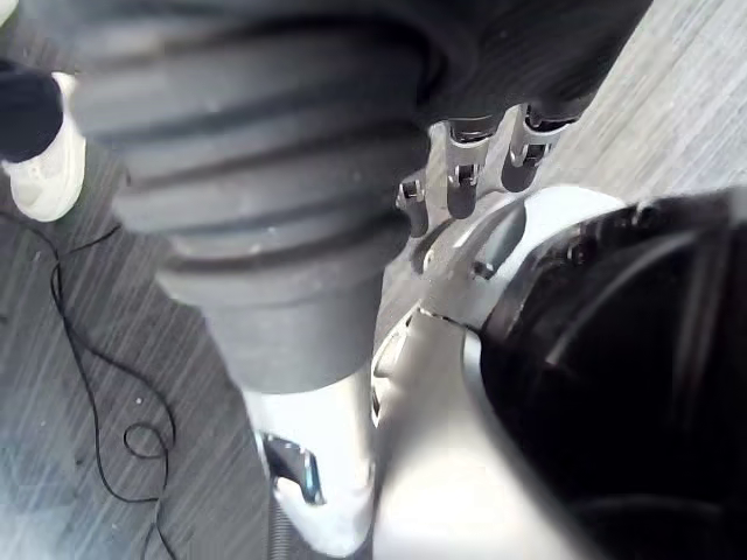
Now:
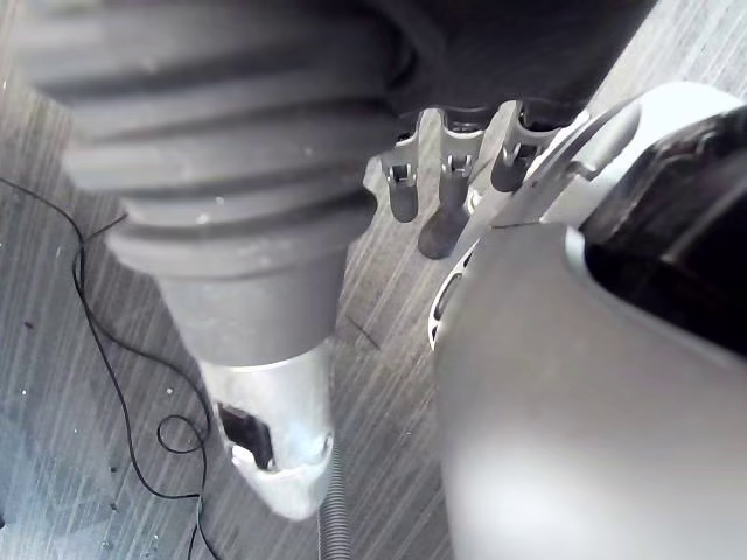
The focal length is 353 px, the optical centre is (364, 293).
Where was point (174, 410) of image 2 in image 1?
[142, 418]
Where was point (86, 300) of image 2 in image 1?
[63, 306]
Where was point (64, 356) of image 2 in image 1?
[37, 354]
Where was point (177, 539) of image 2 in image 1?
[135, 531]
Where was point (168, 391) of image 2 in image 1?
[138, 400]
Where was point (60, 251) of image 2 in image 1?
[39, 255]
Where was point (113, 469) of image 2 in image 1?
[78, 462]
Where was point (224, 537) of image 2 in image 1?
[179, 536]
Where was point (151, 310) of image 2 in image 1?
[127, 324]
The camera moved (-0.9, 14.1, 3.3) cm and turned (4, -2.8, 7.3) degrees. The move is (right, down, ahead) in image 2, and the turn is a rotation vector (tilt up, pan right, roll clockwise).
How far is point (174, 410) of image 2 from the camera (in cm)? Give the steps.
Match in image 1: (142, 418)
Lens distortion: small
Corrected for the turn = (142, 418) rotated by (-4, 2.8, -7.3) degrees = (178, 469)
Parallax in y = 469 − 410 = 59 px
Pixels from centre = 469 − 293 = 176 px
Depth = (focal length × move down − pixels from centre × move ahead) / parallax = (353 × 14.1 − 176 × 3.3) / 59 = (4977.3 − 580.8) / 59 = 4396.5 / 59 = 74.5 cm
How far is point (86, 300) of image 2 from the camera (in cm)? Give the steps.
Match in image 1: (63, 306)
Lens distortion: small
Corrected for the turn = (63, 306) rotated by (-4, 2.8, -7.3) degrees = (95, 366)
Parallax in y = 366 − 300 = 66 px
Pixels from centre = 366 − 293 = 73 px
Depth = (focal length × move down − pixels from centre × move ahead) / parallax = (353 × 14.1 − 73 × 3.3) / 66 = (4977.3 − 240.9) / 66 = 4736.4 / 66 = 71.8 cm
